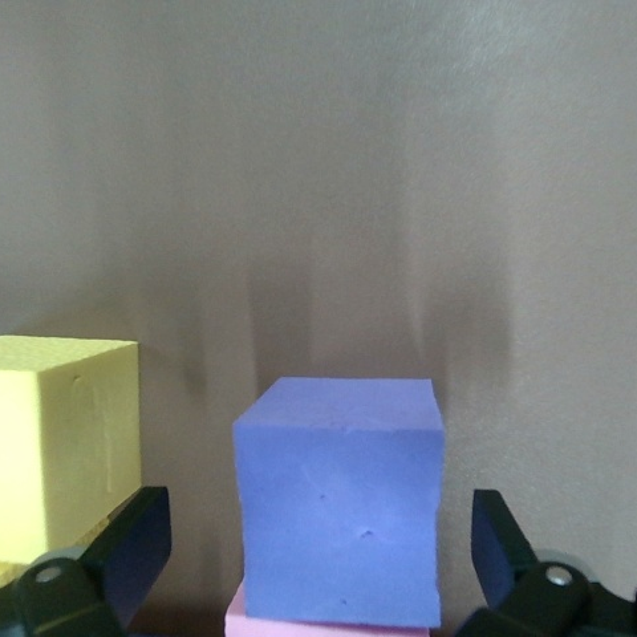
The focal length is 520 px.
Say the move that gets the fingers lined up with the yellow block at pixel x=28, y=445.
Roughly 0.087m left and 0.027m up.
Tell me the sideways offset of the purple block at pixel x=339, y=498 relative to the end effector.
Maybe 0.007m right.
